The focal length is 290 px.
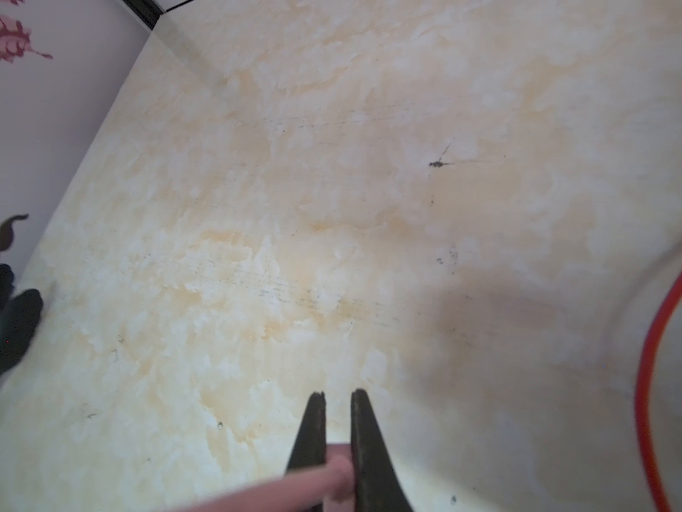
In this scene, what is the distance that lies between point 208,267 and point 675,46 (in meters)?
0.312

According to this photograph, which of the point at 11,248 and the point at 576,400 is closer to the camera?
the point at 576,400

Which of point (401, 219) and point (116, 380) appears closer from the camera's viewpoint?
point (401, 219)

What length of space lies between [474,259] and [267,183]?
168 mm

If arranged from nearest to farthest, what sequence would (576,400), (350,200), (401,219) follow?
(576,400), (401,219), (350,200)

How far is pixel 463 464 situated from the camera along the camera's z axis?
0.426ft

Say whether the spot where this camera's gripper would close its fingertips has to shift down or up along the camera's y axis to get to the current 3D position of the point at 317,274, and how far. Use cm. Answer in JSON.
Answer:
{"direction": "up", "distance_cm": 3.5}

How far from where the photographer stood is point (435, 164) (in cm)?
17.8

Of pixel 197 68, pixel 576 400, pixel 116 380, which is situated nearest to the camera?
pixel 576 400

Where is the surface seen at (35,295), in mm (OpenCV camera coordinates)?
(-343, 41, 320)

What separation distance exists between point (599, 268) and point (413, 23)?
0.210 metres

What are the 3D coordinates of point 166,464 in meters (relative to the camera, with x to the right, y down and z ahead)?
(-0.116, 0.130, 0.197)

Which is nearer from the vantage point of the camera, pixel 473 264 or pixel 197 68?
pixel 473 264

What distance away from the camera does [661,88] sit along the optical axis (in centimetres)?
13.9

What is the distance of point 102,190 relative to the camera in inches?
14.53

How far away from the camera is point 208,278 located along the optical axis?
23.4 cm

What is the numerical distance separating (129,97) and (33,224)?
24.5 cm

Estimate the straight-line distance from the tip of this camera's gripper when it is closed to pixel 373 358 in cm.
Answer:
6.6

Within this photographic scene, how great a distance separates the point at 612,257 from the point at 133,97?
1.884 ft

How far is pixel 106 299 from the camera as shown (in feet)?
0.945

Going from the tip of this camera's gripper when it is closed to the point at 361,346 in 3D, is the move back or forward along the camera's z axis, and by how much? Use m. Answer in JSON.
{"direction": "forward", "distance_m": 0.068}

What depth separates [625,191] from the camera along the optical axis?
5.22 inches

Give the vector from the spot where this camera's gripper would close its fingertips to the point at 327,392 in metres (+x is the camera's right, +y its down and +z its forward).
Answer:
(-0.006, 0.025, 0.068)

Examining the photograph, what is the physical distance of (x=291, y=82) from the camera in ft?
0.875

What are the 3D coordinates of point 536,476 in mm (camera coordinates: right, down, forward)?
(78, 82, 119)

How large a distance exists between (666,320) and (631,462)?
0.168ft

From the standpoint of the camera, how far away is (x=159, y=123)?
1.180 ft
